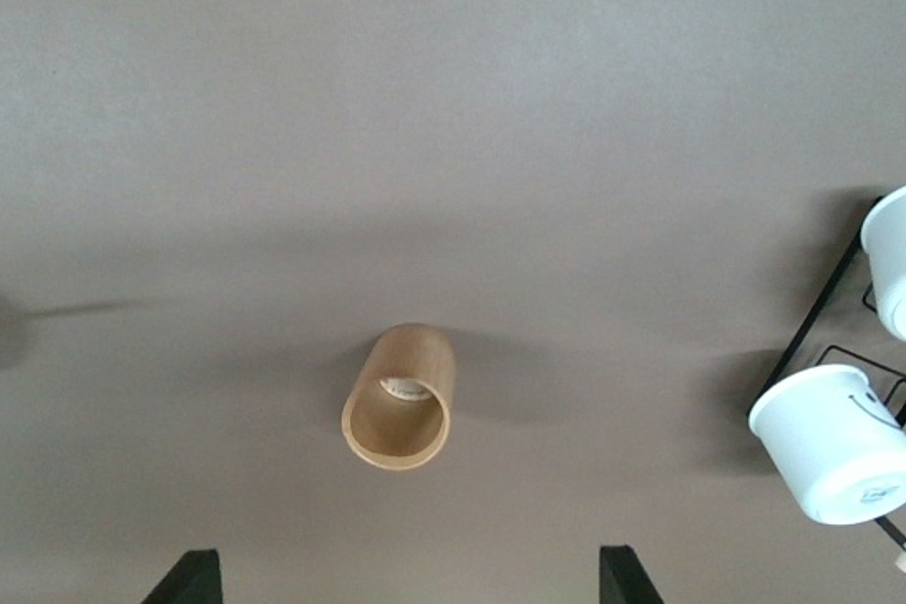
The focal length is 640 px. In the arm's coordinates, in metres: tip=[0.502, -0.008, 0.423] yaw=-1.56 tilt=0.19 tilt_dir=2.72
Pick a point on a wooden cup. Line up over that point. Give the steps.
Wooden cup: pixel (397, 409)
Where the gripper would land: (476, 251)
Gap right in the picture ≈ -0.067 m
Gap up in the picture ≈ -0.130 m
Picture right, in the arm's axes = (cos(yaw), sin(yaw)) = (cos(-1.56), sin(-1.56)) = (0.011, -1.000)
Picture up, in the arm's axes = (-sin(yaw), cos(yaw)) = (1.000, 0.011)
Move = gap right · picture right + gap up · picture up = -0.067 · (0.011, -1.000) + (-0.130) · (1.000, 0.011) = (-0.131, 0.066) m
Goal = tip + move = (0.502, -0.008) + (-0.131, 0.066) = (0.371, 0.058) m
Distance to move = √((-0.131)² + 0.066²) = 0.147 m
Lined up already (within 0.02 m)? 0.147 ≥ 0.02, so no
